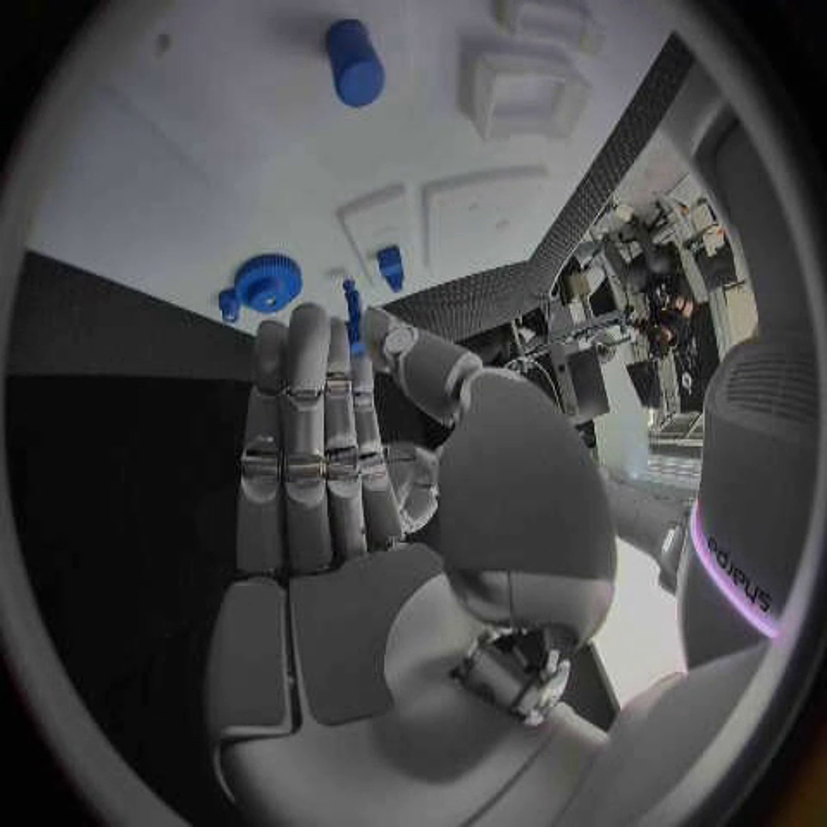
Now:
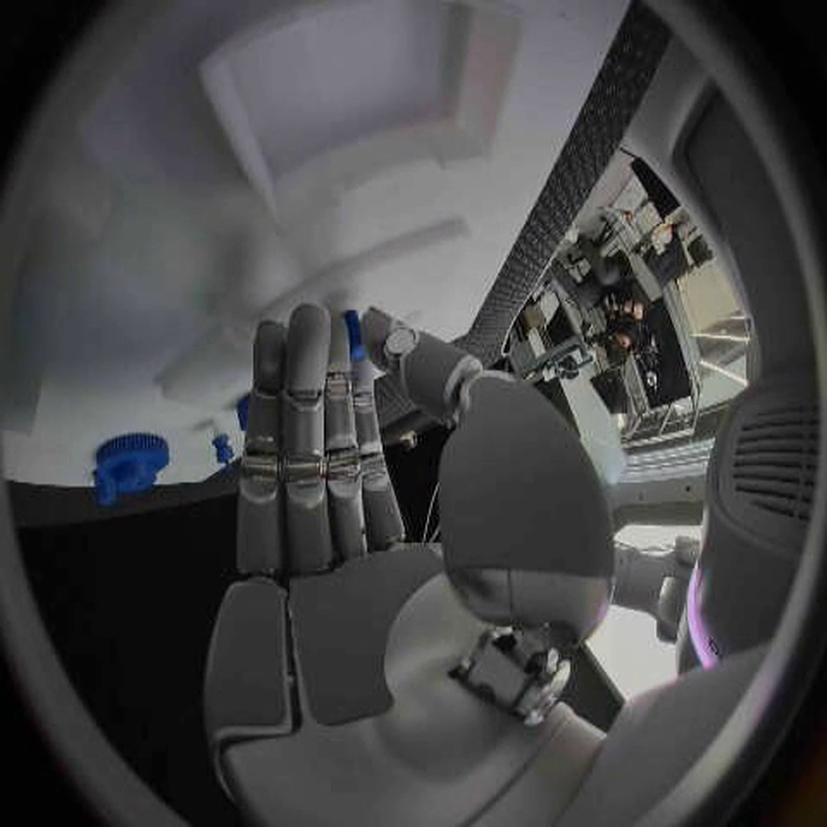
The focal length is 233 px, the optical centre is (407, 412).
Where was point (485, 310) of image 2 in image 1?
[543, 244]
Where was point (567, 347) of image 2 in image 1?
[608, 320]
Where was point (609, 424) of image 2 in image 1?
[638, 416]
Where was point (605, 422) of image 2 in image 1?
[635, 413]
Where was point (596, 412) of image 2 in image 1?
[629, 400]
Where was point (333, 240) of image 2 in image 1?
[480, 160]
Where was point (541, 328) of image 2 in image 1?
[584, 296]
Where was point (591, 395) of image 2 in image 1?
[626, 381]
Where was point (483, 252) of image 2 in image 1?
[552, 194]
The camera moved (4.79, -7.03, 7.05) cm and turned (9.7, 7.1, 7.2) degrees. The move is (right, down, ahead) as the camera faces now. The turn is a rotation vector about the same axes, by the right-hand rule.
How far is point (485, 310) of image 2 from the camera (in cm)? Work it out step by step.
In image 1: (543, 244)
Lens distortion: too large to triangulate
Depth by eye ≈ 24.0 cm
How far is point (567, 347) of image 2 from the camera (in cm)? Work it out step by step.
In image 1: (608, 320)
Lens distortion: too large to triangulate
Depth by eye ≈ 106.8 cm
